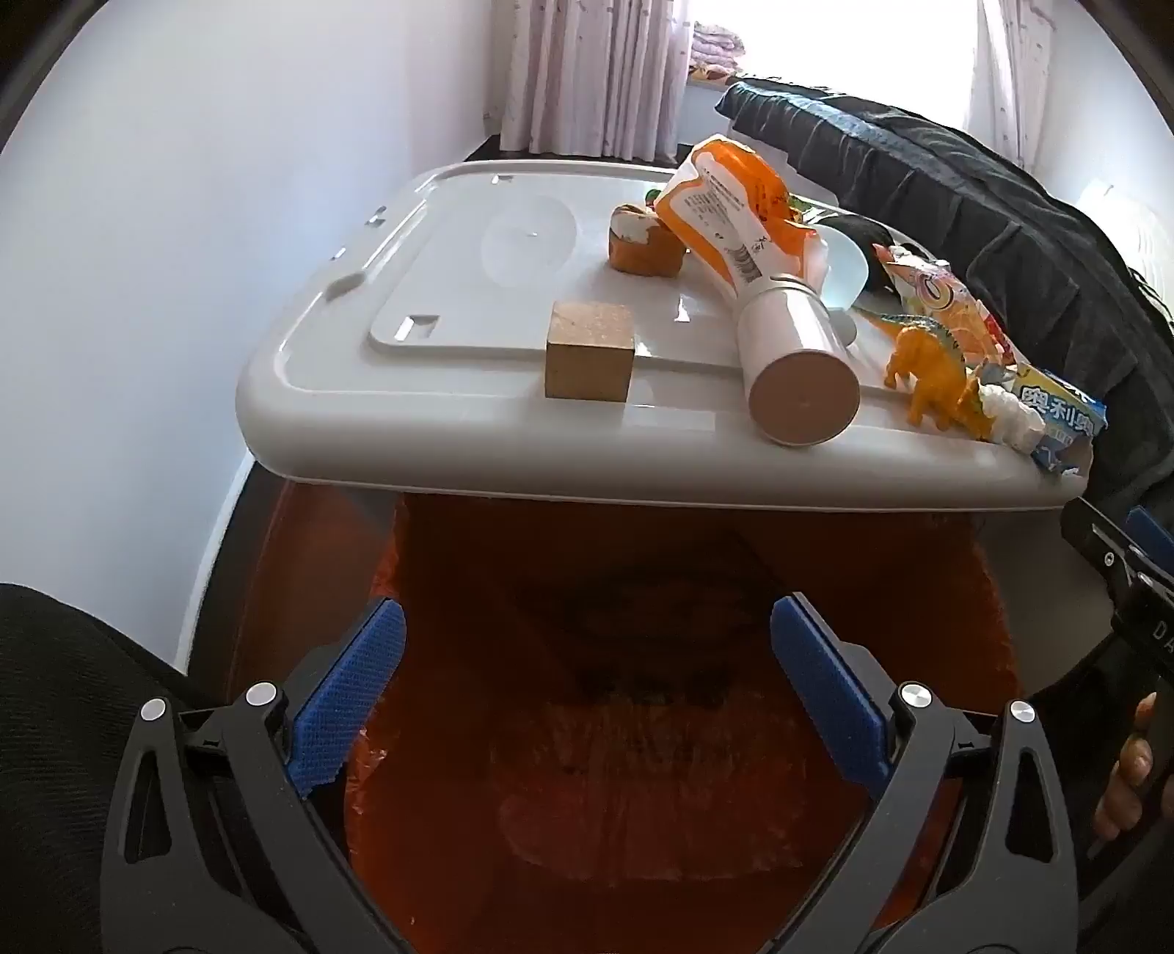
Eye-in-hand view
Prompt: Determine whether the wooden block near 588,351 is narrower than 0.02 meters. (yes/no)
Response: No

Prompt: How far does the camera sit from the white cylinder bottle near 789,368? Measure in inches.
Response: 5.9 inches

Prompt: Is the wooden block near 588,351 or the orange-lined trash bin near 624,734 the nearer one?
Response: The wooden block

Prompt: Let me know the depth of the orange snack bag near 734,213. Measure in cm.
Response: 20.8 centimeters

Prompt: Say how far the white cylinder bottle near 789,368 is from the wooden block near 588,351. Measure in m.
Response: 0.076 meters

